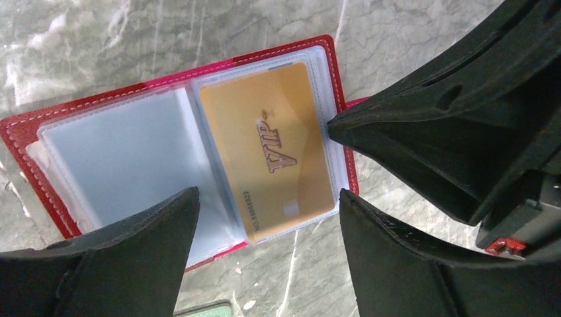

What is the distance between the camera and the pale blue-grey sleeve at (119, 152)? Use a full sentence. The depth of the pale blue-grey sleeve at (119, 152) is 121 millimeters.
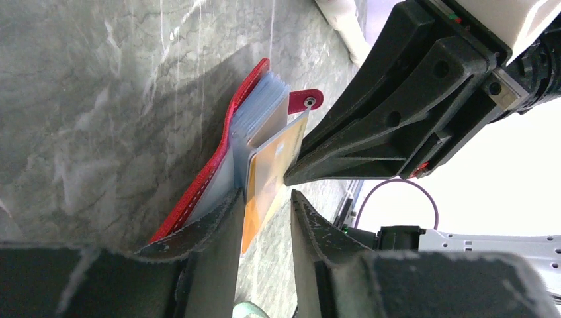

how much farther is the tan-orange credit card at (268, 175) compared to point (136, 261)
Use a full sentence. How much farther the tan-orange credit card at (268, 175) is than point (136, 261) from the camera: 120 millimeters.
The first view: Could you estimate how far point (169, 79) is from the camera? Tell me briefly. The range from the camera to point (169, 79) is 134 millimeters.
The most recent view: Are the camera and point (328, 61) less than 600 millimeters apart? yes
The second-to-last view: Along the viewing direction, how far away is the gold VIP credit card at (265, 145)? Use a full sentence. From the lens, the gold VIP credit card at (265, 145) is about 145 millimeters away.
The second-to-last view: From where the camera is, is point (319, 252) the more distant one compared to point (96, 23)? yes
